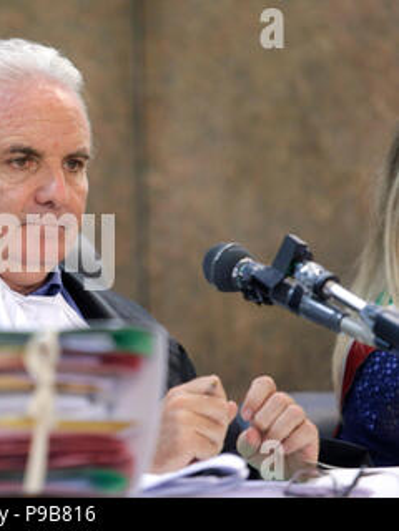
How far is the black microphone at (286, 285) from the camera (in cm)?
345.3
